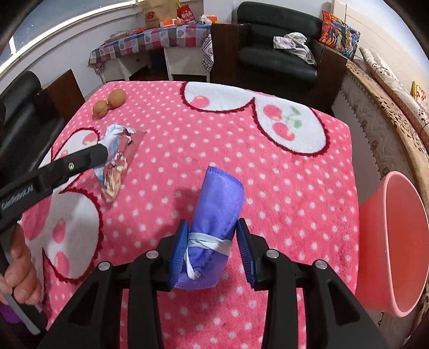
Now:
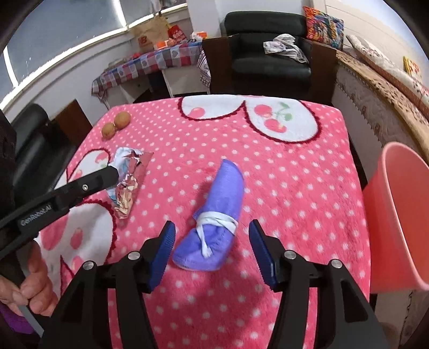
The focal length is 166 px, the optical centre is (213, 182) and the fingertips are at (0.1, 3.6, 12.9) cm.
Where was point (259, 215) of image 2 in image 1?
[259, 230]
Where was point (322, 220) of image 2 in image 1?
[320, 242]
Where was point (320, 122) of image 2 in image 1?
[329, 136]
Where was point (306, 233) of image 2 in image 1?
[303, 254]
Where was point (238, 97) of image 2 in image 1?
[247, 92]
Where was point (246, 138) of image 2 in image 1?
[252, 141]
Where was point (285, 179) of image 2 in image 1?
[289, 193]
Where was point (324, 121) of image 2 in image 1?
[333, 135]
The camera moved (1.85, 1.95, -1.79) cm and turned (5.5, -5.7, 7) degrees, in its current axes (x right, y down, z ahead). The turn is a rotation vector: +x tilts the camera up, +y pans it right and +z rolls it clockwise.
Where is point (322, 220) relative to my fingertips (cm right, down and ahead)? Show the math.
Match in image 1: (320, 242)
Lens distortion: too large to triangulate
Depth: about 13.2 cm
Right of the camera: about 10.6 cm
Down from the camera: about 3.7 cm
Offset = (right, down, depth) - fingertips = (10.6, 3.7, 13.2) - (0.1, 3.6, 12.9) = (10.5, 0.1, 0.3) cm
If I closed now, would that point be between the fingertips? no
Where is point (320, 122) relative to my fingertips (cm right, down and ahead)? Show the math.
Match in image 1: (329, 136)
Lens distortion: significant, but it mostly cancels in the depth
Corrected for the turn = (329, 136) rotated by (-5.5, 5.7, -7) degrees = (346, 135)
Parallax in x = 346 - 320 = 26 px
Pixels from centre = 346 - 213 = 133 px
Depth = (focal length * move right - pixels from centre * move ahead) / parallax = (166 * 1.85 - 133 * (-1.79)) / 26 = (307.1 - (-238.07)) / 26 = 545.17 / 26 = 21.0 cm
Right of the camera: about 17.0 cm
Down from the camera: about -9.4 cm
Offset = (right, down, depth) - fingertips = (17.0, -9.4, 21.0) - (0.1, 3.6, 12.9) = (16.9, -13.0, 8.1) cm
If I closed now, would that point be between the fingertips? no
